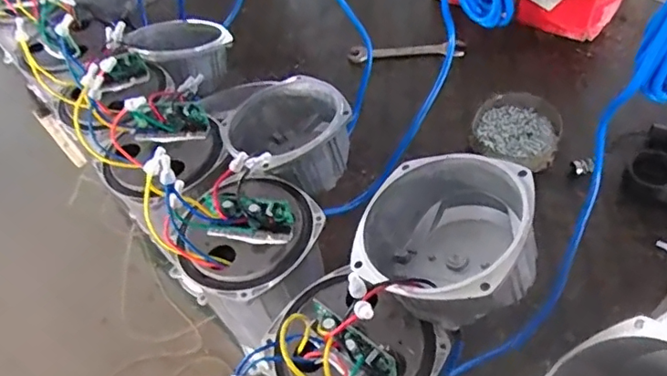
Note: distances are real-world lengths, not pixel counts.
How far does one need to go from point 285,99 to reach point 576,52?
2.042ft

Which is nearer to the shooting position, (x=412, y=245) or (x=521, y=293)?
(x=521, y=293)

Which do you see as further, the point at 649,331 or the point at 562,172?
the point at 562,172

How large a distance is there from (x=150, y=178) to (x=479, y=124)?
55.7 centimetres

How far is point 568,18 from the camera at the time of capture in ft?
3.163

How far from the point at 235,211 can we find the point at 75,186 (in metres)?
1.619

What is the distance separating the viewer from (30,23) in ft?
2.698

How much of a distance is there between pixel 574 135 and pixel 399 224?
46.9 cm

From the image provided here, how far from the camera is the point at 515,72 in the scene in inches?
36.32

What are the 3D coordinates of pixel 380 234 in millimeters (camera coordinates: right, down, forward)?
(39, 39, 438)

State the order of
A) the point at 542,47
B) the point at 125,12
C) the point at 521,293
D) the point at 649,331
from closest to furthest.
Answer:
the point at 649,331 < the point at 521,293 < the point at 125,12 < the point at 542,47

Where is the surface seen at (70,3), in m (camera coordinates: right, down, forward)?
(-0.359, -0.253, 0.764)

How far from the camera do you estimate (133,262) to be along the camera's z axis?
6.141 ft

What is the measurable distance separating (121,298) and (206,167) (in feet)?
5.688

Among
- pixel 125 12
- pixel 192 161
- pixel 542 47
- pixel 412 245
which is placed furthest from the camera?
pixel 542 47

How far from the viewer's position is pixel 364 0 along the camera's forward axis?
982mm

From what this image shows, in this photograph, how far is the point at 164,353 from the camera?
160.2 cm

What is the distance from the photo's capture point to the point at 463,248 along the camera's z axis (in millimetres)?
440

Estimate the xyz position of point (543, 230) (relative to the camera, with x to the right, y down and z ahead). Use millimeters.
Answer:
(310, 63, 753)

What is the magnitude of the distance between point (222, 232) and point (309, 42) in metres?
0.657

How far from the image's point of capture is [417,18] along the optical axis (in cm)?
103.8

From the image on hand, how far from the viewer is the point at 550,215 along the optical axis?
756mm

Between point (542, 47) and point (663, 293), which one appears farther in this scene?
point (542, 47)
